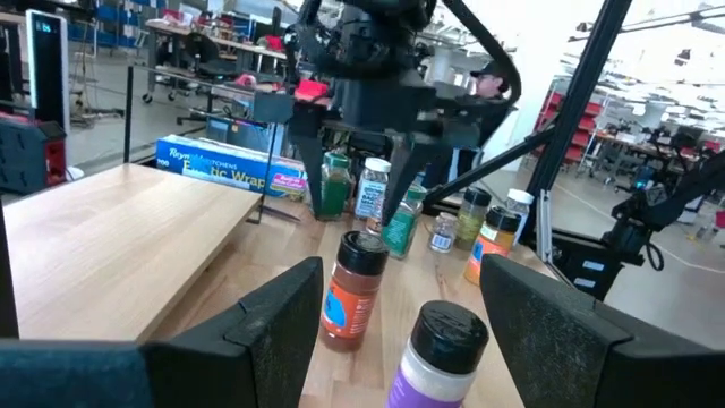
Q1. please estimate depth for the spot at pixel 228,25
I need it in mm. Tell me briefly.
A1. The camera is separated from the spot at pixel 228,25 by 3902 mm.

Q2. please estimate depth for the spot at pixel 600,115
I need it in mm. Tell me briefly.
A2. The camera is separated from the spot at pixel 600,115 by 4076 mm.

Q3. please estimate depth for the spot at pixel 290,332
I need it in mm. Tell me briefly.
A3. The camera is separated from the spot at pixel 290,332 by 75 mm.

Q4. please estimate depth for the spot at pixel 509,27
I need it in mm. Tell me briefly.
A4. The camera is separated from the spot at pixel 509,27 by 3868 mm.

Q5. please estimate depth for the spot at pixel 448,119
I need it in mm. Tell me briefly.
A5. The camera is separated from the spot at pixel 448,119 by 283 mm.

Q6. please estimate depth for the spot at pixel 368,280
I need it in mm. Tell me briefly.
A6. The camera is separated from the spot at pixel 368,280 by 316 mm.

Q7. How much distance separates the camera from the spot at pixel 553,332? I need it in mm. Tell me briefly.
A7. In camera coordinates, the spot at pixel 553,332 has a depth of 71 mm.

